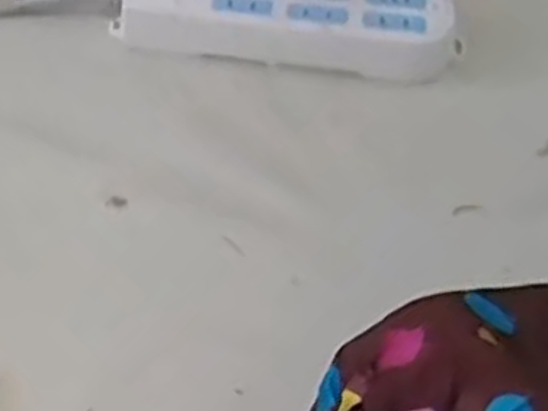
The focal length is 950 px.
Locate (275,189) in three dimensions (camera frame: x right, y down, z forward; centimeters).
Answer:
(0.1, -0.8, 46.1)

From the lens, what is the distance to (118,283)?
0.40 metres

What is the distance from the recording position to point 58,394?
0.36 metres

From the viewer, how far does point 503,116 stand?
519 mm

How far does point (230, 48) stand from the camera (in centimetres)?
52.0

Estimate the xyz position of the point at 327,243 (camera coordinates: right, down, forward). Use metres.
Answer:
(0.024, 0.017, 0.433)

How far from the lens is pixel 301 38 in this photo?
51.2 cm

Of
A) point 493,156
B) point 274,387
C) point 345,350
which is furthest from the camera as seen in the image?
point 493,156

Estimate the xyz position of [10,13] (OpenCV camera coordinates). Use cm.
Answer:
(-15.5, -11.2, 54.3)

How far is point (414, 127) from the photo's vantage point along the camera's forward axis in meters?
0.50

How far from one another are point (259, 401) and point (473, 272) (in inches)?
4.76

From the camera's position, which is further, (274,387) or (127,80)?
(127,80)

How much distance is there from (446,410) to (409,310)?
0.149ft

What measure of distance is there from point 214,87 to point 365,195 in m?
0.11

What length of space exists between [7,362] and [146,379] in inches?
2.13

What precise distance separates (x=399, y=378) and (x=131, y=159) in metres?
0.24

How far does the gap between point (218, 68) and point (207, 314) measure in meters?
0.17

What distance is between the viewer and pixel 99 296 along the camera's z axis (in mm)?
398

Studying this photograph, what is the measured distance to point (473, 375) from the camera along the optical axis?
0.817 feet

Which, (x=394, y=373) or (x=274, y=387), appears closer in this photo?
(x=394, y=373)

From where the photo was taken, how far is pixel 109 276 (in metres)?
0.41

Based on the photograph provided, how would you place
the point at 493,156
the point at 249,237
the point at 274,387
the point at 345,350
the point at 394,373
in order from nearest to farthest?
the point at 394,373
the point at 345,350
the point at 274,387
the point at 249,237
the point at 493,156

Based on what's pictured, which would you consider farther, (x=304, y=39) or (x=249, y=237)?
(x=304, y=39)
